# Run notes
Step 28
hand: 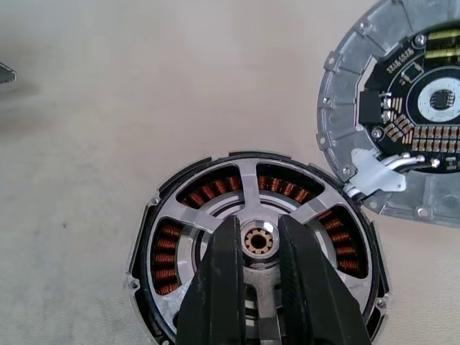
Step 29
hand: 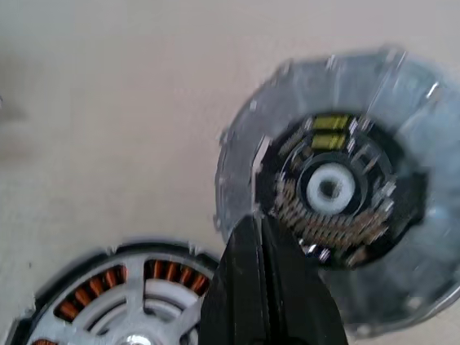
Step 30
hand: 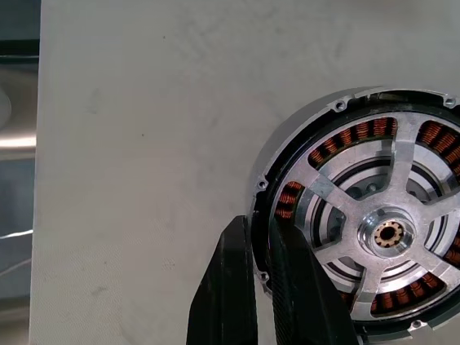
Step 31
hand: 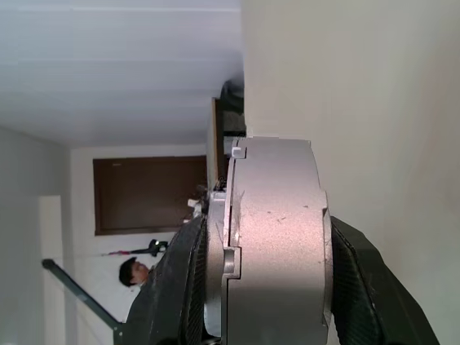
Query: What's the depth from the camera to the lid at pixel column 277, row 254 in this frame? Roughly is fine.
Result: Approximately 78 mm
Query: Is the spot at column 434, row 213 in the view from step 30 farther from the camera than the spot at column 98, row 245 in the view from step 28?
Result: No
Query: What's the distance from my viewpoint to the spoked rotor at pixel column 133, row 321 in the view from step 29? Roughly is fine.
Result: Approximately 112 mm
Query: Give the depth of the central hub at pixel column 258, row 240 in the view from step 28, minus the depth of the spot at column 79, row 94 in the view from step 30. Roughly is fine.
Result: -77 mm
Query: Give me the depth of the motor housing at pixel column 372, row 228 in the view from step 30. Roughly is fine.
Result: Approximately 94 mm
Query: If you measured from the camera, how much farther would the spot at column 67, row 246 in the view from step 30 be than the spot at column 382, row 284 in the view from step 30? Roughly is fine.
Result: Approximately 69 mm
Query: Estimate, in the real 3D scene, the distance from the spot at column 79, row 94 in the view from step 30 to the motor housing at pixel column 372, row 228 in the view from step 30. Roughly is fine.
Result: Approximately 164 mm
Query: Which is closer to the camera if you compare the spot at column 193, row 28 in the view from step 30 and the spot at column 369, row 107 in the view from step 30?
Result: The spot at column 369, row 107 in the view from step 30
